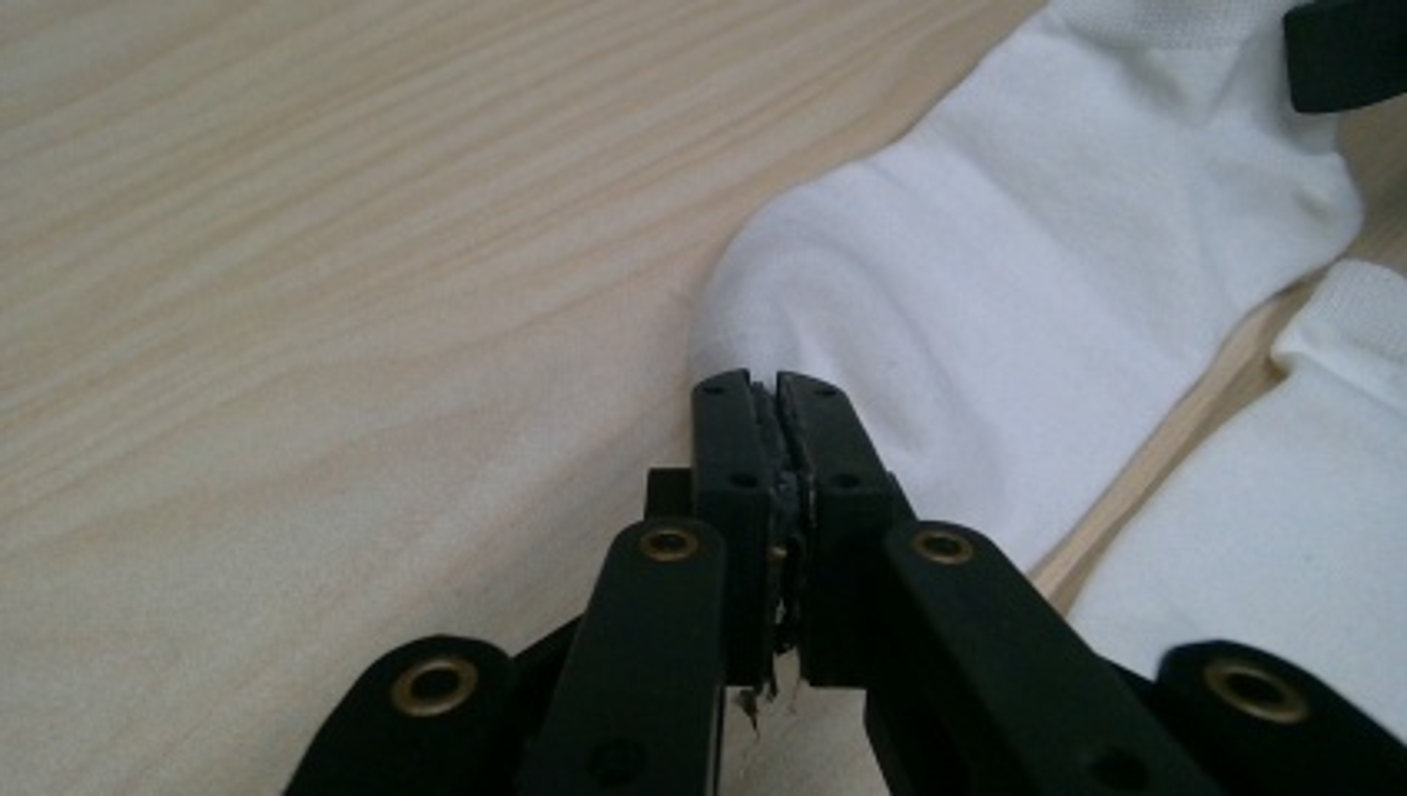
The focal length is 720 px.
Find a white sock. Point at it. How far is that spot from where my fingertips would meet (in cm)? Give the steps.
Where the fingertips would meet: at (765, 446), depth ≈ 11.4 cm
White sock: at (1010, 276), depth ≈ 15.1 cm
Forward = object depth − fingertip depth = 15.1 − 11.4 = 3.7 cm
Right of the fingertips ≈ 5.5 cm
Down from the fingertips ≈ -3.3 cm
Total distance = √(forward² + right² + down²) = √(3.7² + 5.5² + (-3.3)²) = 7.4 cm
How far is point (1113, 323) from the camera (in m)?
0.147
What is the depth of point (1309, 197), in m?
0.167
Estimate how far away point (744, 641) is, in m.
0.077
